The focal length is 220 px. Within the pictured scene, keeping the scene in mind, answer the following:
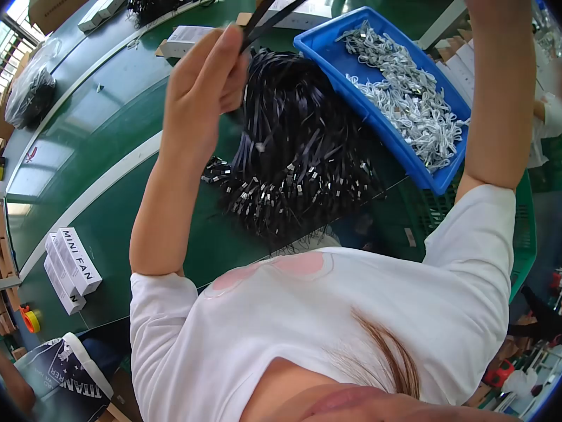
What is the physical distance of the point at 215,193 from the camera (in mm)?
400

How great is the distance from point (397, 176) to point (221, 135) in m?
0.374

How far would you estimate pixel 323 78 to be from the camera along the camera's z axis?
374mm

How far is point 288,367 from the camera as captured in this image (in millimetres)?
160

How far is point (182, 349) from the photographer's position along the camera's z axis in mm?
182

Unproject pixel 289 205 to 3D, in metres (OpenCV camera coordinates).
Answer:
(0.013, -0.010, 0.358)

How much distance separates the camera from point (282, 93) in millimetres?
379

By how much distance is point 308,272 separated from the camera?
226 millimetres

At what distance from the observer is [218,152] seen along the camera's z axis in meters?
0.396

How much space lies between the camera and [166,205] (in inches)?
7.56

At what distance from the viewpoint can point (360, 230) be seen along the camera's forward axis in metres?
1.123

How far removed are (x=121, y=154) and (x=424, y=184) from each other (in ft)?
2.231

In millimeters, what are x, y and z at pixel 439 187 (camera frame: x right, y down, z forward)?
(315, -42, 342)

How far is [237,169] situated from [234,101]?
0.218m

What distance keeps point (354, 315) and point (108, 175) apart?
571 mm

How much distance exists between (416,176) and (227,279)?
39.8 centimetres

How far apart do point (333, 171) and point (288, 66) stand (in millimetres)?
210

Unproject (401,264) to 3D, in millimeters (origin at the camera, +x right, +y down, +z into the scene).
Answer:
(136, 61, 213)
